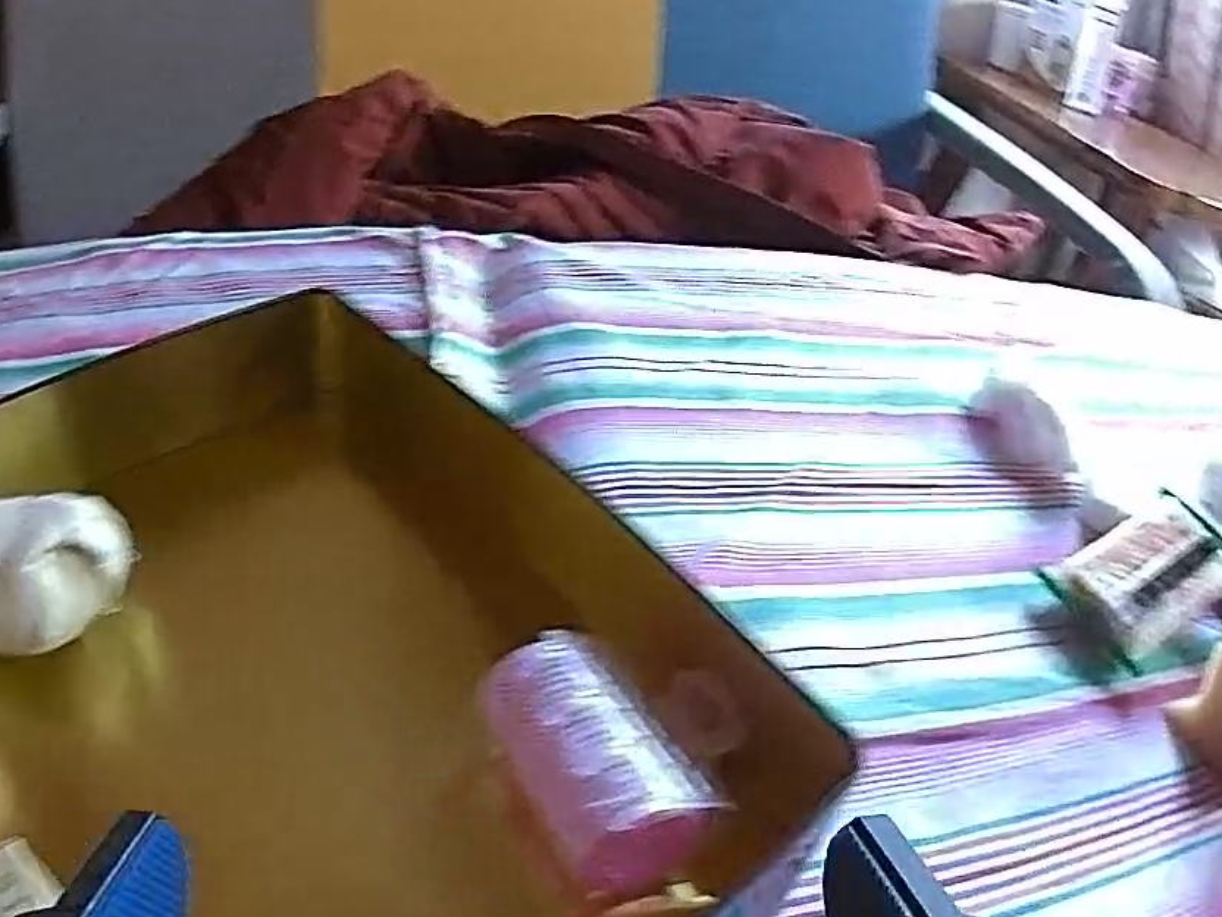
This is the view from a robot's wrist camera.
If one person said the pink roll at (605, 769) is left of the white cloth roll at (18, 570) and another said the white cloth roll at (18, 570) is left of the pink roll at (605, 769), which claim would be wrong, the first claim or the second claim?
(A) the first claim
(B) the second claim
(A) the first claim
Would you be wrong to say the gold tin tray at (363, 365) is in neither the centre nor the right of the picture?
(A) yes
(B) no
(B) no
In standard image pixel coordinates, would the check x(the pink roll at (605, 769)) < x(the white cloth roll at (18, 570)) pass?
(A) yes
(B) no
(B) no
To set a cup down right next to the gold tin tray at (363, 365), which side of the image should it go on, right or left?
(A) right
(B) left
(B) left
